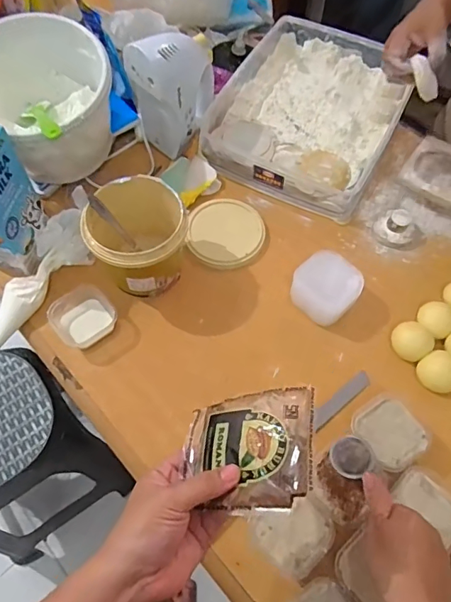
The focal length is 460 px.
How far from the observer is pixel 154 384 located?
610 millimetres

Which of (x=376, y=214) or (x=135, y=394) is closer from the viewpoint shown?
(x=135, y=394)

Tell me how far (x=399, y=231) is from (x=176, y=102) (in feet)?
1.279

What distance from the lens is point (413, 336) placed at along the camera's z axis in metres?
0.624

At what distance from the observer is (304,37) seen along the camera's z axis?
890 millimetres

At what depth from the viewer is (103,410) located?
0.592 meters

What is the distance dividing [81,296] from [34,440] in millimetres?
367

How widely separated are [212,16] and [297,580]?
99.0 centimetres

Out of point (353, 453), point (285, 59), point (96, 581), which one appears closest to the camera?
point (96, 581)

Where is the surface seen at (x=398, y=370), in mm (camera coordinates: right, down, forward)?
(231, 93, 613)

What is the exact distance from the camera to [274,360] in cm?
62.2

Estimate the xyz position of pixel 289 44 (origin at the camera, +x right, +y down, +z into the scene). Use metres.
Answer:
(0.126, -0.503, 0.899)

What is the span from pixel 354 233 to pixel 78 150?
0.432m

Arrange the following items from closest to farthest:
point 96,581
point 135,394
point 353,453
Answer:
1. point 96,581
2. point 353,453
3. point 135,394

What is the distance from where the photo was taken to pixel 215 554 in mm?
516

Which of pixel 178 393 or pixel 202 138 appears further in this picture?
pixel 202 138

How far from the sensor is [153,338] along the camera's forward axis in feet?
2.098

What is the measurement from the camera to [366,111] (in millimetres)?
831

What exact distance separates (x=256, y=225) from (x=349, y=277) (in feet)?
0.557

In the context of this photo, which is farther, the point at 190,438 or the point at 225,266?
the point at 225,266

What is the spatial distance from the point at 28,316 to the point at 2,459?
1.171ft

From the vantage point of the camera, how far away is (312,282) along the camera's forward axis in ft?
2.062

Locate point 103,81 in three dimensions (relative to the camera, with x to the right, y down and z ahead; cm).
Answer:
(-16.6, -29.9, 62.6)
